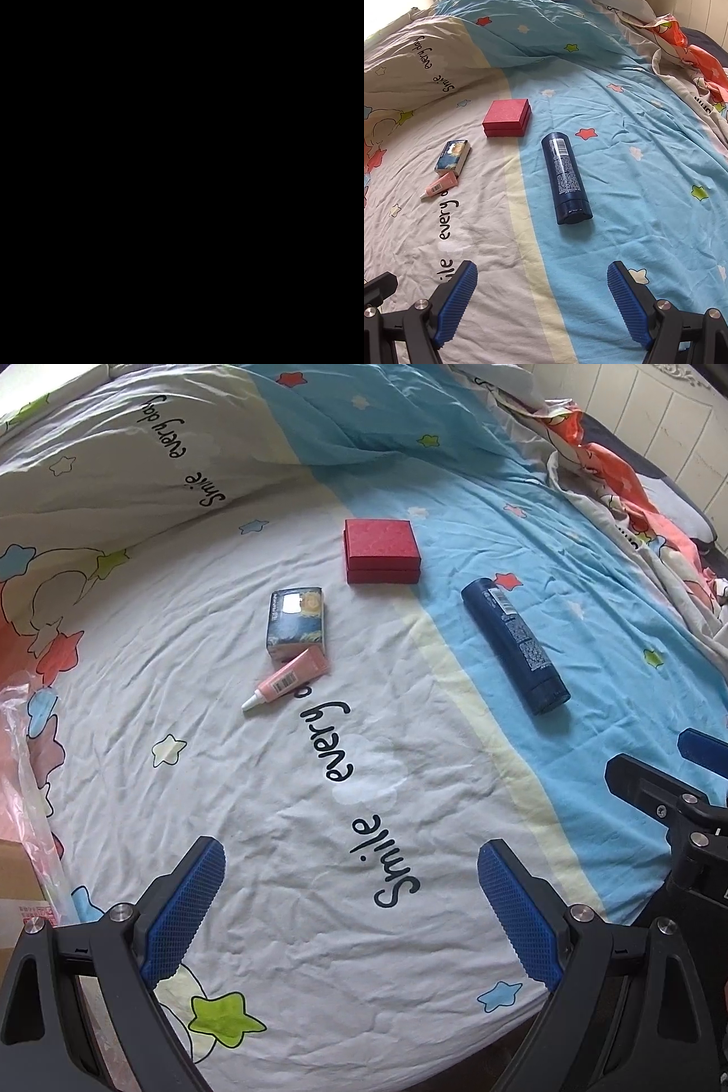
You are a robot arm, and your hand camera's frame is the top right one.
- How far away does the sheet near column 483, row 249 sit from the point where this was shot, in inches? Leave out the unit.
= 9.8
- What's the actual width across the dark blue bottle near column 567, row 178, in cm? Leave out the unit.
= 3.9
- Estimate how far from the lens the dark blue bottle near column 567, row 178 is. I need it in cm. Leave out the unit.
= 24.1
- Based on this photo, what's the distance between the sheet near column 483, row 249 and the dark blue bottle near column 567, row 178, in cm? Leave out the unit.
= 14.1
